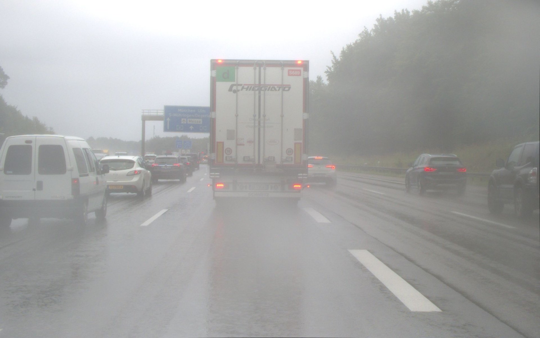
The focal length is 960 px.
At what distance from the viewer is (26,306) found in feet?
61.0

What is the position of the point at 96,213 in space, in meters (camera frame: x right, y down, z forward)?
(-3.37, 0.92, 18.87)

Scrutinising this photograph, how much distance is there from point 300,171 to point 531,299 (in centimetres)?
1508

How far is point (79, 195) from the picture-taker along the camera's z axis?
18.7 meters

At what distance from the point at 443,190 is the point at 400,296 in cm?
2606

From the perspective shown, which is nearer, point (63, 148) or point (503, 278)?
point (503, 278)

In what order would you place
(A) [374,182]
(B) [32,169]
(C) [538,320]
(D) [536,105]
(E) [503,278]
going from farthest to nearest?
(D) [536,105], (A) [374,182], (B) [32,169], (E) [503,278], (C) [538,320]

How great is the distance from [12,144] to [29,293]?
9.47ft

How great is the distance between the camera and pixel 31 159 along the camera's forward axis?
1876 cm

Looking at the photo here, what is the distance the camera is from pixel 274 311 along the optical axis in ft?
82.3

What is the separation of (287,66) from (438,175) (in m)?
12.7

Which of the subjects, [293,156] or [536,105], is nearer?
[293,156]

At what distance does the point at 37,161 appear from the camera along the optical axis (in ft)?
61.5

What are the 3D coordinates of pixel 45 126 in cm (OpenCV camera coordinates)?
(-434, -75, 1878)

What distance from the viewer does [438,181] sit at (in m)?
36.0

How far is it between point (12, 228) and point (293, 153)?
8533 millimetres

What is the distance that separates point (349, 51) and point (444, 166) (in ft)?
40.8

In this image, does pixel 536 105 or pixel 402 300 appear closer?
pixel 402 300

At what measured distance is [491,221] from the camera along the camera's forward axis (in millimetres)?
22323

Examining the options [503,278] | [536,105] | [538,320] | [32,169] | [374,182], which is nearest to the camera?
[538,320]

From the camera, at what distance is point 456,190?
119ft

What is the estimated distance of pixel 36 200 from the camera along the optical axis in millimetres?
18724

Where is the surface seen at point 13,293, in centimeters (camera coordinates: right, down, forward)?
(-495, 247, 1869)
